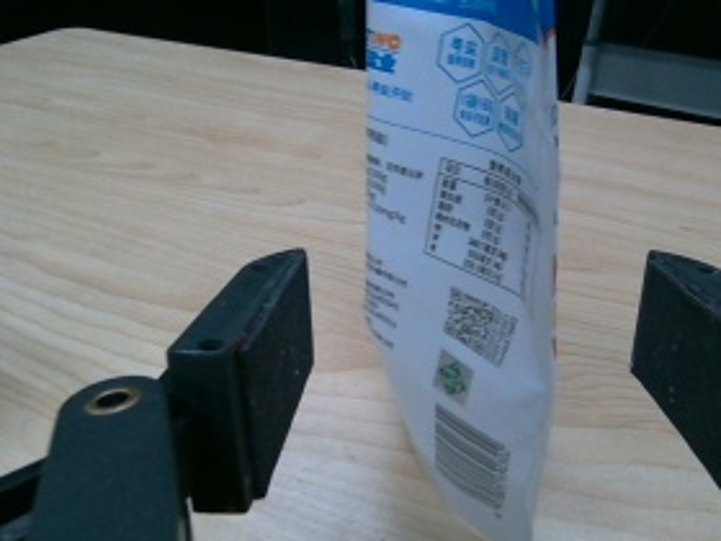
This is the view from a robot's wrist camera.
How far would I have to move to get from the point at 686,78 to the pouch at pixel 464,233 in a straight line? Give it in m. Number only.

1.568

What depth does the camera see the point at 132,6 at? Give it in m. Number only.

1.290

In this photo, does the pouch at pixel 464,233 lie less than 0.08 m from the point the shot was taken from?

no

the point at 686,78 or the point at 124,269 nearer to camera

point at 124,269

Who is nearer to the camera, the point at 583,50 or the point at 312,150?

point at 312,150

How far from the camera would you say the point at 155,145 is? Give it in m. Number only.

0.421

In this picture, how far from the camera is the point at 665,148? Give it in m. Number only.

0.387

